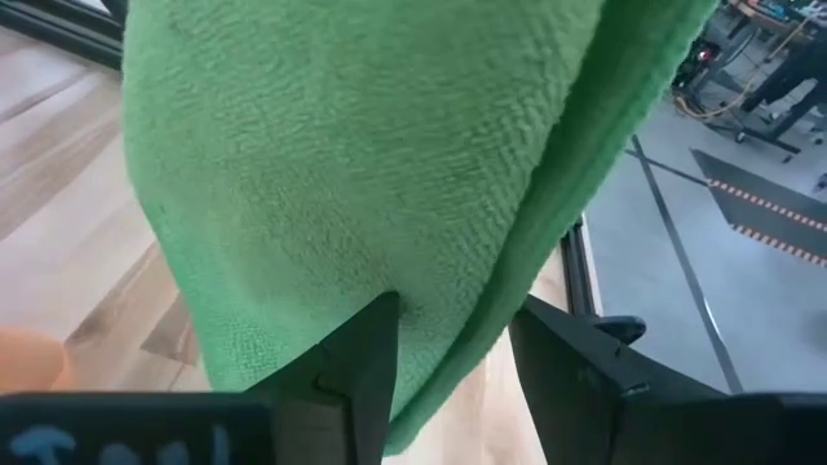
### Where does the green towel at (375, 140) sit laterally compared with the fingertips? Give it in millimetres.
left by 19

